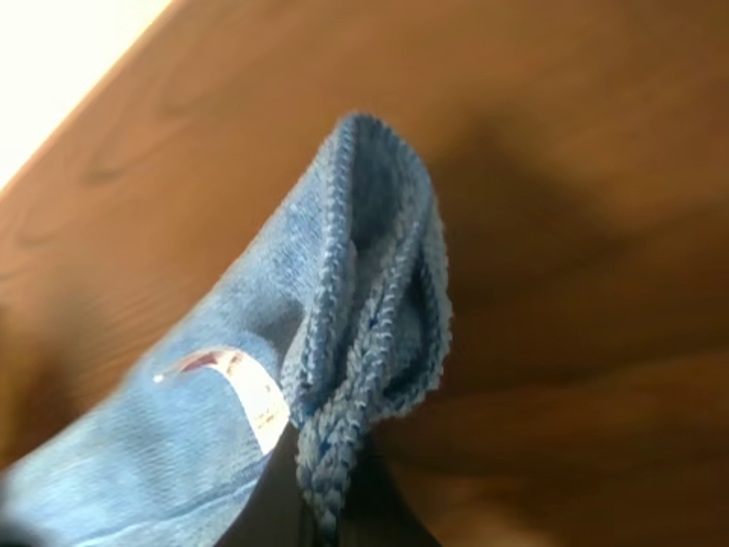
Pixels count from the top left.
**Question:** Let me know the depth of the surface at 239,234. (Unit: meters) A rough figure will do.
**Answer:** 0.21 m.

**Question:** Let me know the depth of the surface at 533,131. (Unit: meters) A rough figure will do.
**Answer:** 0.14 m.

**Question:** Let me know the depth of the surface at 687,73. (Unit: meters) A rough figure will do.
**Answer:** 0.12 m.

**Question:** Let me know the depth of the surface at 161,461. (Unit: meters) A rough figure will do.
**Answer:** 0.18 m.

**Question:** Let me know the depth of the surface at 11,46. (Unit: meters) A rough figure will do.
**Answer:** 0.38 m.

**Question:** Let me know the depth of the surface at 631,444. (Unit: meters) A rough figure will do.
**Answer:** 0.11 m.

